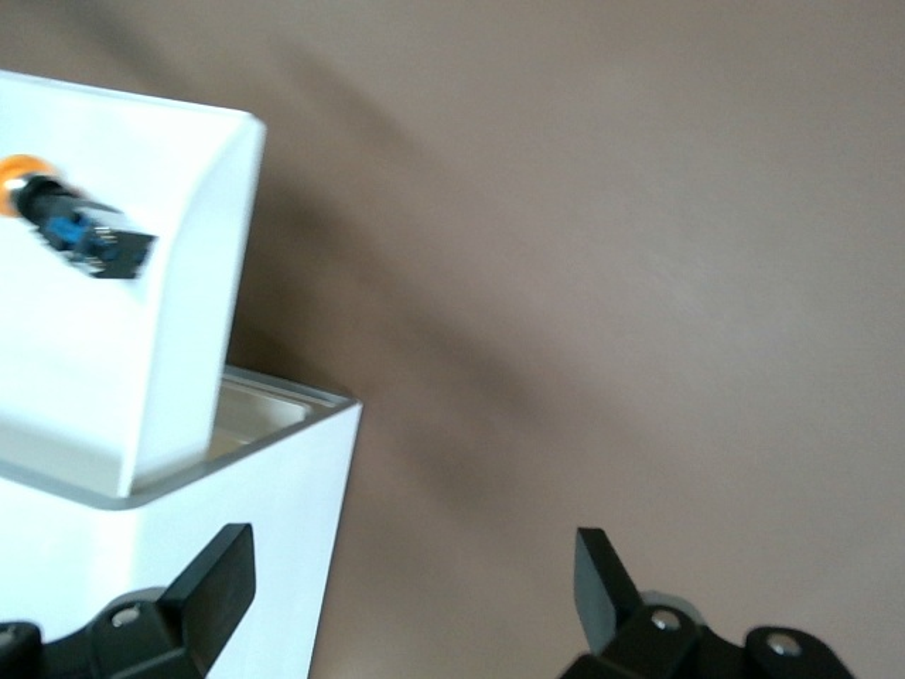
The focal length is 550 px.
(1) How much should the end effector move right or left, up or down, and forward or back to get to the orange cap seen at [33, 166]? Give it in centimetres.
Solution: I'd say 22.7 cm to the left, 14.1 cm up and 16.2 cm forward.
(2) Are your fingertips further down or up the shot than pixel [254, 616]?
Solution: The fingertips are further up in the shot.
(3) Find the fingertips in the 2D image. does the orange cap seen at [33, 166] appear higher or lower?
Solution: The orange cap seen at [33, 166] is higher in the 2D image.
